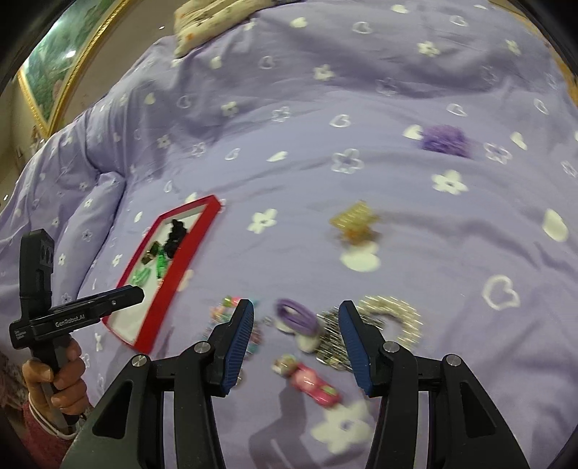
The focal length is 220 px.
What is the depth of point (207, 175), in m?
0.480
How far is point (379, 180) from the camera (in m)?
0.256
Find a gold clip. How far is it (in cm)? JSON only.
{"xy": [356, 220], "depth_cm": 20.5}
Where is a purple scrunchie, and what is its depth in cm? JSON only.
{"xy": [446, 139], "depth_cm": 21.9}
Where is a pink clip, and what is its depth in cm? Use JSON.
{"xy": [312, 384], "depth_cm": 13.7}
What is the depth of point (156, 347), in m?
0.231
